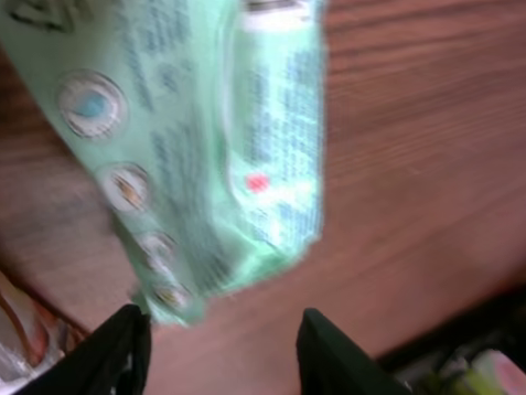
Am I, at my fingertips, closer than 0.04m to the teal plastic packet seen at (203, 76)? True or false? False.
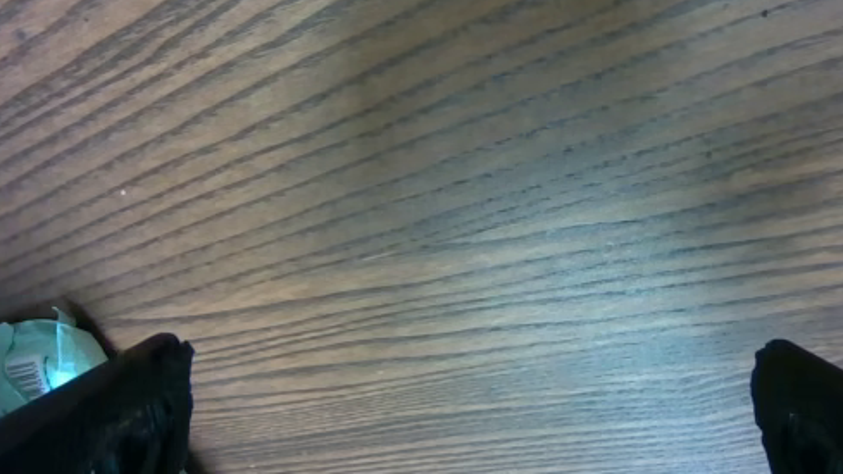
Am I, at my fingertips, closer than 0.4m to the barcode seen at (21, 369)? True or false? True.
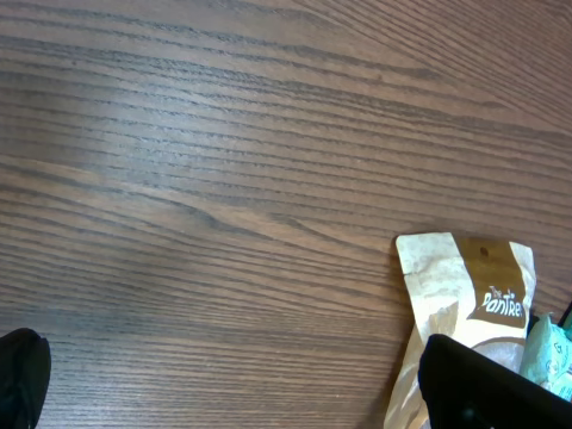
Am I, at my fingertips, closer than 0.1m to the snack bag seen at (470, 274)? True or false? False.
